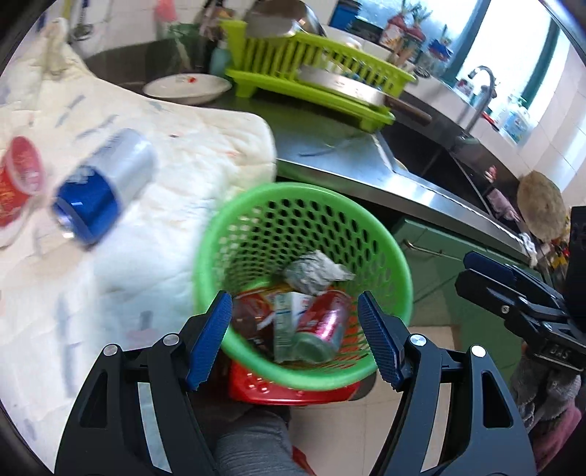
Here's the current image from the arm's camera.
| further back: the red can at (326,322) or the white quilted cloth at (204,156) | the red can |
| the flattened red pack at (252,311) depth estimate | 12.7 inches |
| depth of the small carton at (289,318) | 12.6 inches |
